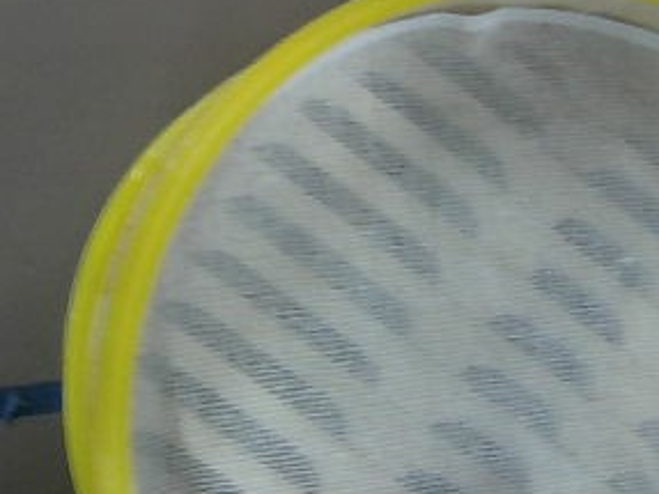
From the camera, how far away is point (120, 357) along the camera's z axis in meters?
0.234

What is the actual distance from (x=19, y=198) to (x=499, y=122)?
0.159 metres

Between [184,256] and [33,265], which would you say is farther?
[33,265]

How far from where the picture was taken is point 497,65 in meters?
0.286

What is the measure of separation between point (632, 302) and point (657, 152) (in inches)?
1.60

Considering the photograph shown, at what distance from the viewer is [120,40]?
353mm

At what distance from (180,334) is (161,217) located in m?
0.040

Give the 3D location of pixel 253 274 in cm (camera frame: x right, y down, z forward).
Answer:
(-1.9, 0.7, 27.1)

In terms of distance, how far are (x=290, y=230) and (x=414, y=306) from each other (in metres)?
0.039

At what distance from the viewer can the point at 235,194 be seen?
0.872 feet

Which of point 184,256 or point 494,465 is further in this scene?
point 494,465

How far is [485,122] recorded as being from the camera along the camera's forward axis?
0.288 meters

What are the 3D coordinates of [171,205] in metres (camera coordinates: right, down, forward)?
(-0.035, -0.009, 0.235)

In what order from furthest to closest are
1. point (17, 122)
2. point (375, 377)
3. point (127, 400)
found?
point (17, 122), point (375, 377), point (127, 400)

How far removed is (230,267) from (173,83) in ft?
0.365

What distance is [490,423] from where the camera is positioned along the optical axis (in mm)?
291

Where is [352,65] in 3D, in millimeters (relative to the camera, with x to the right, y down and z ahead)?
(6, -46, 272)

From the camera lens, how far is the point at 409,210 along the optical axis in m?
0.284

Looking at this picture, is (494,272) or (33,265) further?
(33,265)

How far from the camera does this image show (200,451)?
0.267 m

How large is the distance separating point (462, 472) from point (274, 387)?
5.6 cm

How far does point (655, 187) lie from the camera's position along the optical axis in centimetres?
30.1

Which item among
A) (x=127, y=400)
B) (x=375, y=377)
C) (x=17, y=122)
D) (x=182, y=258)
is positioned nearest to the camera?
(x=127, y=400)
